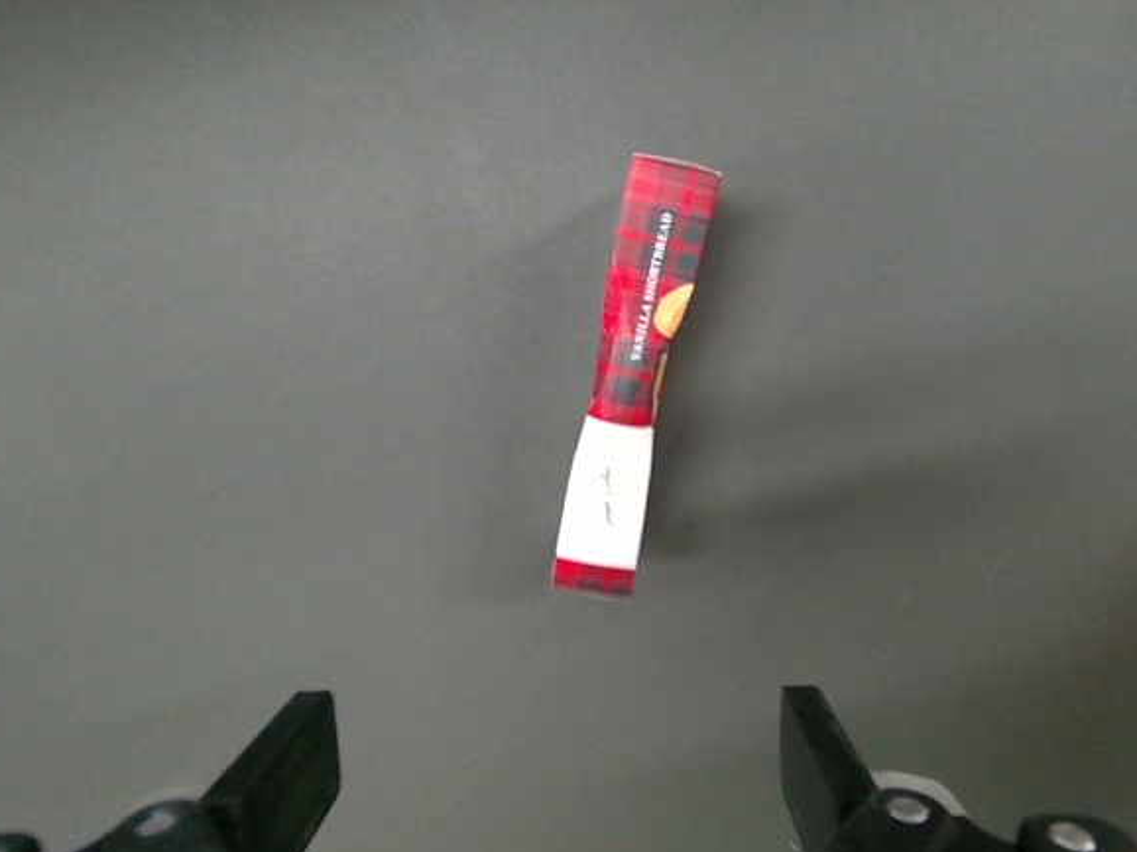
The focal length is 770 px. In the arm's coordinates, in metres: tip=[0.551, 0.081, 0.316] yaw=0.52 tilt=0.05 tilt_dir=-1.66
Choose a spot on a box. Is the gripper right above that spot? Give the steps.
Box: at (632, 372)
Spot straight below the gripper: (594, 468)
Gap right in the picture ≈ 0.019 m
Gap up in the picture ≈ 0.047 m
Picture right, in the arm's axes = (cos(yaw), sin(yaw)) = (cos(0.52), sin(0.52)) = (0.868, 0.497)
Picture up, in the arm's axes = (-sin(yaw), cos(yaw)) = (-0.497, 0.868)
Move = gap right × picture right + gap up × picture up = 0.019 × (0.868, 0.497) + 0.047 × (-0.497, 0.868) = (-0.007, 0.050) m
New position = tip + move = (0.551, 0.081) + (-0.007, 0.050) = (0.544, 0.131) m
Distance to move = √((-0.007)² + 0.050²) = 0.050 m
Lined up (within 0.02 m)? 0.050 ≥ 0.02, so no
